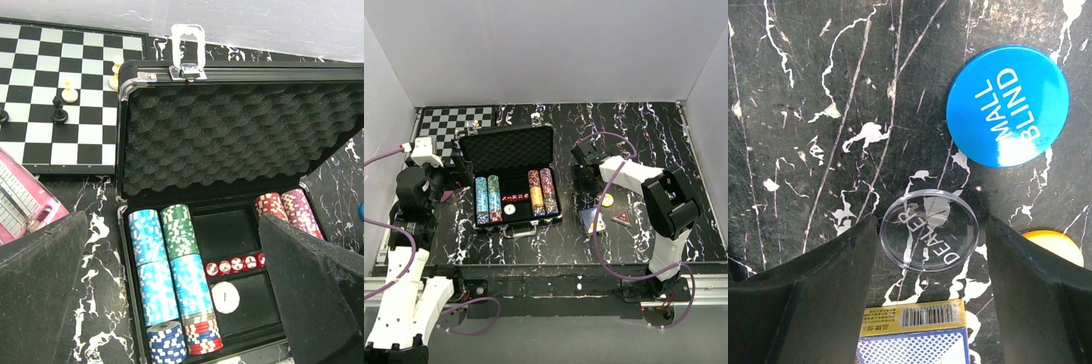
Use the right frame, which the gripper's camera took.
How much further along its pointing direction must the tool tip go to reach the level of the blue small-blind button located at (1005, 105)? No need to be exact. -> approximately 2 cm
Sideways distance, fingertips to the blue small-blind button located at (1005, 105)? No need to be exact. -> right by 3 cm
